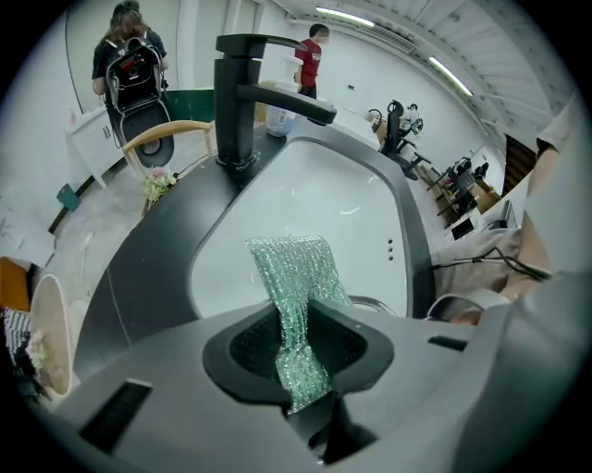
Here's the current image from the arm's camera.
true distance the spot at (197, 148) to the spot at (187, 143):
6.3 inches.
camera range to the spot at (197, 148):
46.4 inches.
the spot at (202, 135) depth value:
50.0 inches.
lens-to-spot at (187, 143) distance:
45.2 inches.
